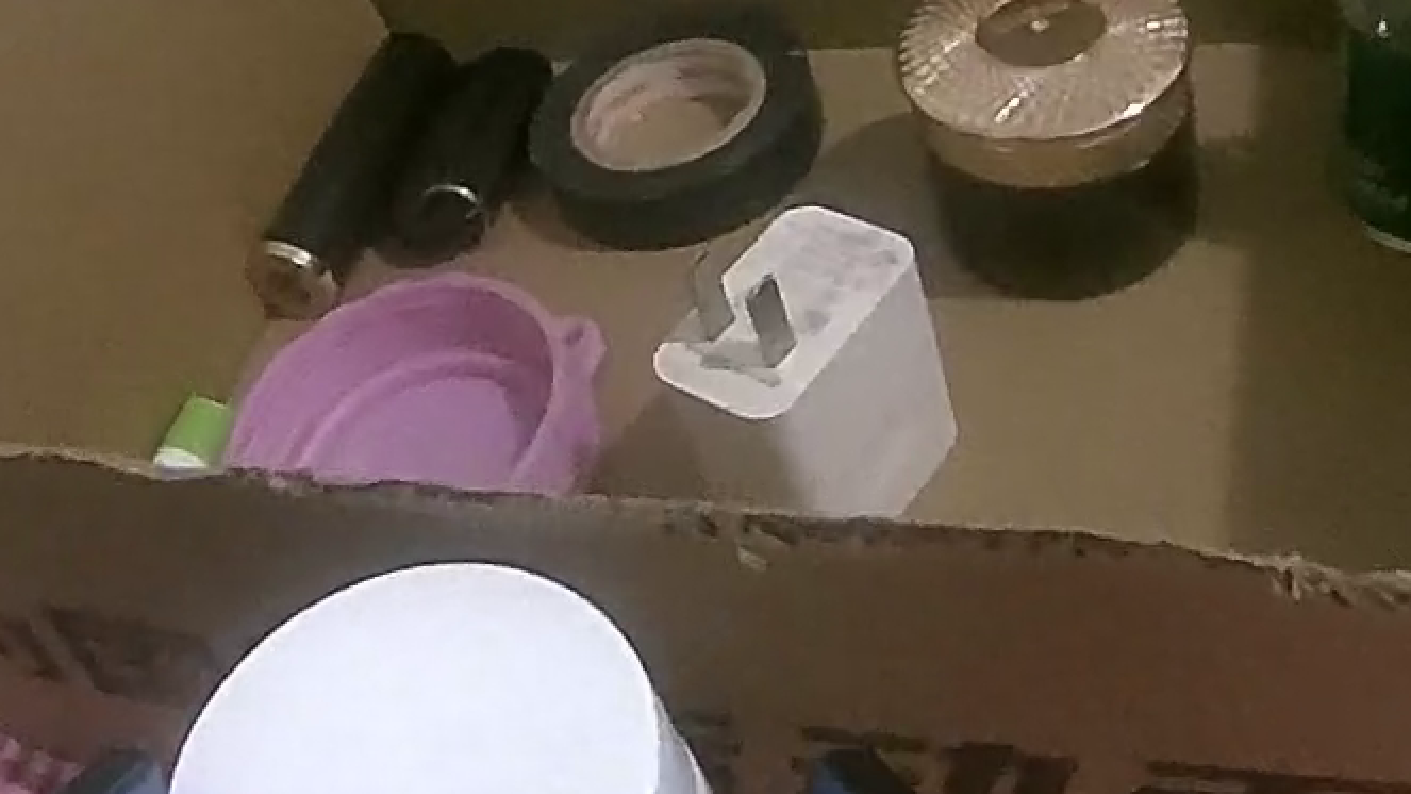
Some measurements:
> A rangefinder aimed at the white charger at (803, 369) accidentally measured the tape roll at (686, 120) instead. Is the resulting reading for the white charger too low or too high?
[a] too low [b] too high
b
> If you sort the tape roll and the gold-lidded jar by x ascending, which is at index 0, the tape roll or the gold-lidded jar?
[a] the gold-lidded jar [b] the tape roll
b
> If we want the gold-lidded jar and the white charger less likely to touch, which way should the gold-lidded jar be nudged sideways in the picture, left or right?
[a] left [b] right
b
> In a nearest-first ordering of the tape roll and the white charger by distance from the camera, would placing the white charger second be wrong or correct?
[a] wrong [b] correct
a
